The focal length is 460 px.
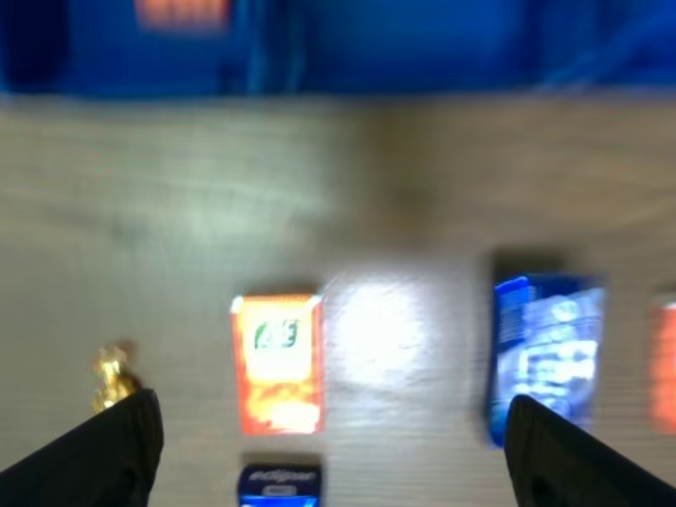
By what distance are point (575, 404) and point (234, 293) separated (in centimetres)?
15.9

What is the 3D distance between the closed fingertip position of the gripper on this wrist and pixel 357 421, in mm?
135

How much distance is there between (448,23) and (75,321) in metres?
0.218

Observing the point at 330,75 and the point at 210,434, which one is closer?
the point at 330,75

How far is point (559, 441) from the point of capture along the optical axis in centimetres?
7.2

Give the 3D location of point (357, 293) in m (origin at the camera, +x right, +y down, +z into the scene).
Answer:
(0.009, 0.019, 0.214)

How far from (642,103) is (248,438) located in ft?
0.782

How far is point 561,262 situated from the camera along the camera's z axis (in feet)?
0.696

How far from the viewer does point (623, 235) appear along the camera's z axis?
21.0cm

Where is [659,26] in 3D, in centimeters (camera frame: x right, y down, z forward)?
(13.3, -9.4, 19.1)

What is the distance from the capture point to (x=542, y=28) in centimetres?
19.3

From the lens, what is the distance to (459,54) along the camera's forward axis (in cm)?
19.5

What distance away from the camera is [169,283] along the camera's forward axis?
213 millimetres

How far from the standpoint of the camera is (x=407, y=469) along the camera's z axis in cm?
22.6

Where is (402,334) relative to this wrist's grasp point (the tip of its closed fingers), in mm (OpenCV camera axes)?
(33, 2, 120)

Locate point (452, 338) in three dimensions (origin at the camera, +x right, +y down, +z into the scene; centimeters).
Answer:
(5.4, 4.0, 21.7)

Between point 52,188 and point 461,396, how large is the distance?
216mm

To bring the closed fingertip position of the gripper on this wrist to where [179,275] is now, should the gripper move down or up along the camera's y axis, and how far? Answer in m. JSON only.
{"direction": "up", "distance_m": 0.026}

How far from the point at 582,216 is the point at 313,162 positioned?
0.407 feet

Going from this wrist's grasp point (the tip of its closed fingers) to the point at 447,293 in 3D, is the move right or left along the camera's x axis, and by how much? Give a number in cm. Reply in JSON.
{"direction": "right", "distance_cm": 5.3}

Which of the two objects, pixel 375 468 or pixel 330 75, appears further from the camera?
pixel 375 468

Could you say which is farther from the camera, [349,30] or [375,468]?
[375,468]

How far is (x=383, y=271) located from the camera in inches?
8.35

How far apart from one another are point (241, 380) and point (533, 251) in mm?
147

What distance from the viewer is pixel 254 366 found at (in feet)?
0.680
